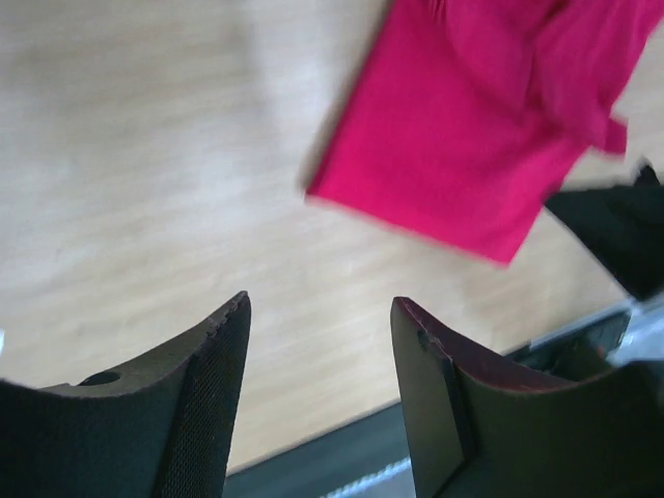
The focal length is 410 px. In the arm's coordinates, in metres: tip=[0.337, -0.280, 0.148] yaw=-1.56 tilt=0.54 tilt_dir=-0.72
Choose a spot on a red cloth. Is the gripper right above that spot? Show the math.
Red cloth: at (480, 98)
Where the gripper would land: (247, 188)
Gap right in the picture ≈ 0.161 m
Gap up in the picture ≈ 0.050 m
Picture right, in the arm's axes = (cos(yaw), sin(yaw)) = (cos(-1.56), sin(-1.56)) = (0.011, -1.000)
Picture up, in the arm's axes = (-sin(yaw), cos(yaw)) = (1.000, 0.011)
Move = gap right · picture right + gap up · picture up = 0.161 · (0.011, -1.000) + 0.050 · (1.000, 0.011) = (0.052, -0.160) m
New position = tip + move = (0.337, -0.280) + (0.052, -0.160) = (0.389, -0.440) m
Length of the move = √(0.052² + (-0.160)²) = 0.168 m
Lined up (within 0.02 m)? 0.168 ≥ 0.02, so no
